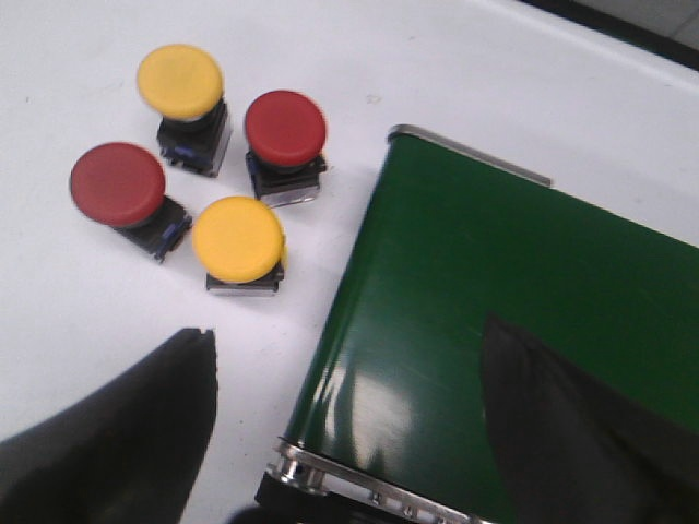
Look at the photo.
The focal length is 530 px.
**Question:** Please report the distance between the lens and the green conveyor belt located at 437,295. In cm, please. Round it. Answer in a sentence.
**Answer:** Seen from the camera, the green conveyor belt located at 437,295 lies at a depth of 24 centimetres.

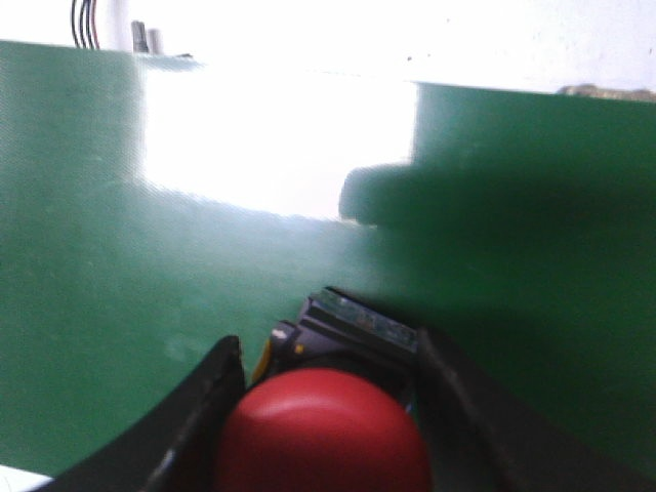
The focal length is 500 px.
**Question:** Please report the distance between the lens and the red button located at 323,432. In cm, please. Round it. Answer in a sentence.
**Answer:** Seen from the camera, the red button located at 323,432 lies at a depth of 8 centimetres.

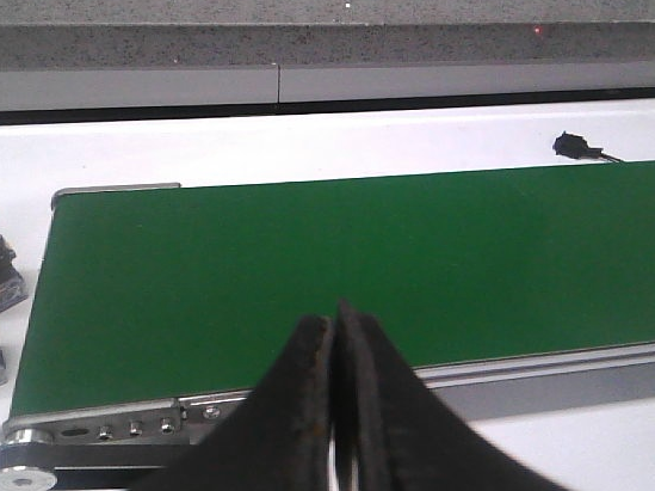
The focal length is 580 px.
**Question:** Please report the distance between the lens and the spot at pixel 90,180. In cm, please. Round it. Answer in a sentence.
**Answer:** Seen from the camera, the spot at pixel 90,180 lies at a depth of 48 centimetres.

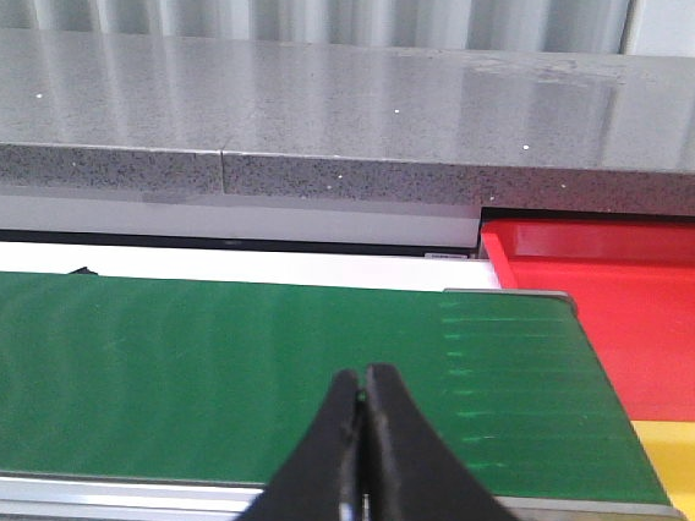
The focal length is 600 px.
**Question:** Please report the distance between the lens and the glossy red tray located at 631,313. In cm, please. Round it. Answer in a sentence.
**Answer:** Seen from the camera, the glossy red tray located at 631,313 lies at a depth of 47 centimetres.

